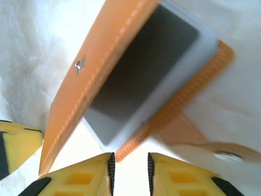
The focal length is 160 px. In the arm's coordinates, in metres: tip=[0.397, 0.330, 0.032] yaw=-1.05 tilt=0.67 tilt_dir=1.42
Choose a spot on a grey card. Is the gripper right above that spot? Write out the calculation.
Grey card: pixel (150, 69)
Where the gripper would land: (147, 149)
Gap right in the picture: about 0.004 m
Gap up in the picture: about 0.054 m
Picture right, in the arm's axes = (cos(yaw), sin(yaw)) = (cos(-1.05), sin(-1.05)) = (0.498, -0.867)
Picture up, in the arm's axes = (-sin(yaw), cos(yaw)) = (0.867, 0.498)
Move = gap right * picture right + gap up * picture up = 0.004 * (0.498, -0.867) + 0.054 * (0.867, 0.498) = (0.049, 0.023) m
Target = tip + move = (0.397, 0.330) + (0.049, 0.023) = (0.446, 0.353) m
Distance to move = sqrt(0.049^2 + 0.023^2) = 0.054 m
Lined up (within 0.02 m)? 0.054 >= 0.02, so no
